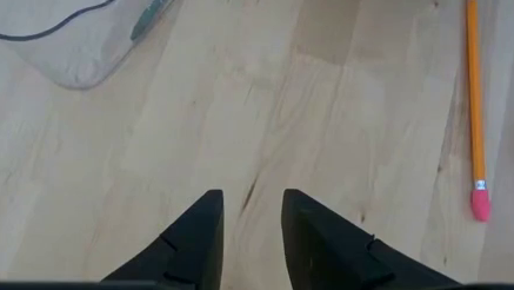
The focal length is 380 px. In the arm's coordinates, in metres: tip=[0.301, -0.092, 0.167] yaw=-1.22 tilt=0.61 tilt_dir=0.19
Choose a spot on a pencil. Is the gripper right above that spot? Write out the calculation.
Pencil: at (479, 196)
Where the gripper would land: (205, 235)
Offset right in the picture ≈ 0.210 m
Offset up in the picture ≈ 0.027 m
Picture right, in the arm's axes = (cos(yaw), sin(yaw)) = (cos(-1.22), sin(-1.22)) = (0.344, -0.939)
Picture up, in the arm's axes = (-sin(yaw), cos(yaw)) = (0.939, 0.344)
Move = offset right * picture right + offset up * picture up = 0.210 * (0.344, -0.939) + 0.027 * (0.939, 0.344) = (0.098, -0.188) m
New position = tip + move = (0.301, -0.092) + (0.098, -0.188) = (0.399, -0.280) m
Distance to move = sqrt(0.098^2 + (-0.188)^2) = 0.212 m
Lined up (within 0.02 m)? 0.212 >= 0.02, so no
